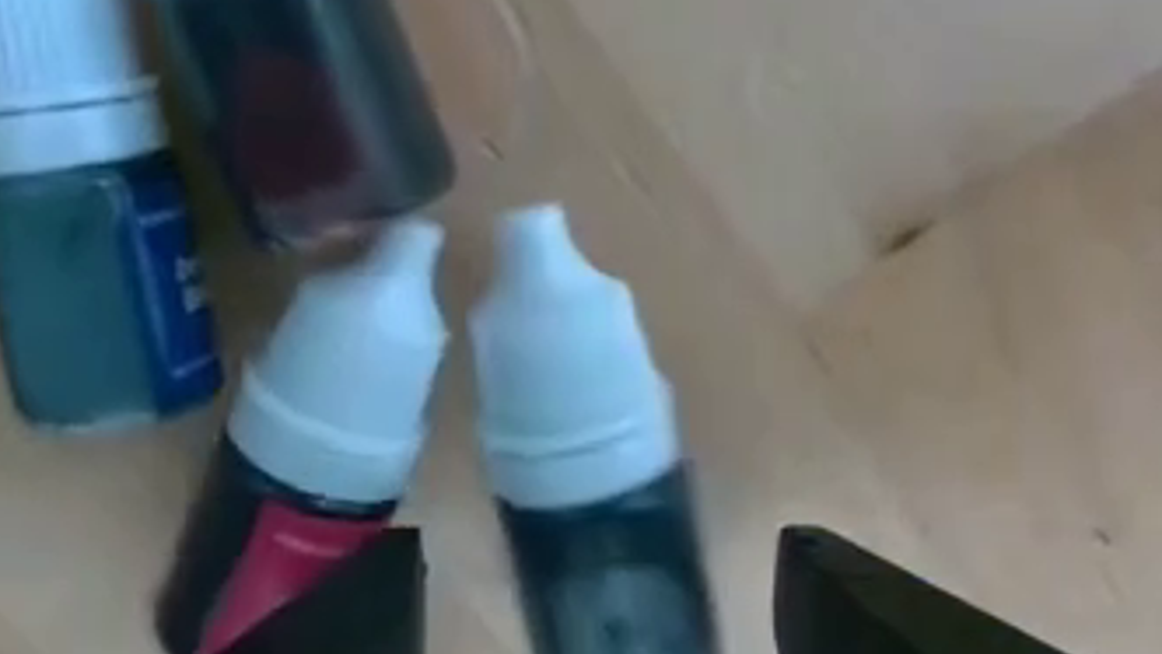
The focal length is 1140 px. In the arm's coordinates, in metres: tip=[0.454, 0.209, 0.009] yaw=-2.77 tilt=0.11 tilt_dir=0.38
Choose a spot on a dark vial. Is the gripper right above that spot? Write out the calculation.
Dark vial: at (617, 606)
Spot straight below the gripper: (624, 586)
Offset right in the image: about 0.000 m
Offset up in the image: about -0.001 m
Image right, in the arm's axes = (cos(yaw), sin(yaw)) = (cos(-2.77), sin(-2.77)) = (-0.932, -0.363)
Image up, in the arm's axes = (-sin(yaw), cos(yaw)) = (0.363, -0.932)
Move = offset right * image right + offset up * image up = 0.000 * (-0.932, -0.363) + (-0.001) * (0.363, -0.932) = (0.000, 0.001) m
Goal = tip + move = (0.454, 0.209) + (0.000, 0.001) = (0.454, 0.210) m
Length of the move = sqrt(0.000^2 + 0.001^2) = 0.001 m
Lined up (within 0.02 m)? 0.001 < 0.02, so yes
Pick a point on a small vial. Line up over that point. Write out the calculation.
Small vial: at (579, 407)
Spot straight below the gripper: (624, 586)
Offset right in the image: about -0.004 m
Offset up in the image: about 0.019 m
Image right, in the arm's axes = (cos(yaw), sin(yaw)) = (cos(-2.77), sin(-2.77)) = (-0.932, -0.363)
Image up, in the arm's axes = (-sin(yaw), cos(yaw)) = (0.363, -0.932)
Move = offset right * image right + offset up * image up = -0.004 * (-0.932, -0.363) + 0.019 * (0.363, -0.932) = (0.011, -0.016) m
Goal = tip + move = (0.454, 0.209) + (0.011, -0.016) = (0.465, 0.193) m
Length of the move = sqrt(0.011^2 + (-0.016)^2) = 0.019 m
Already lined up (within 0.02 m)? 0.019 < 0.02, so yes
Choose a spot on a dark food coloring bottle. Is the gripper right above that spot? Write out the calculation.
Dark food coloring bottle: at (278, 15)
Spot straight below the gripper: (624, 586)
Offset right in the image: about -0.028 m
Offset up in the image: about 0.052 m
Image right, in the arm's axes = (cos(yaw), sin(yaw)) = (cos(-2.77), sin(-2.77)) = (-0.932, -0.363)
Image up, in the arm's axes = (-sin(yaw), cos(yaw)) = (0.363, -0.932)
Move = offset right * image right + offset up * image up = -0.028 * (-0.932, -0.363) + 0.052 * (0.363, -0.932) = (0.045, -0.038) m
Goal = tip + move = (0.454, 0.209) + (0.045, -0.038) = (0.499, 0.171) m
Length of the move = sqrt(0.045^2 + (-0.038)^2) = 0.059 m
Lined up (within 0.02 m)? 0.059 >= 0.02, so no
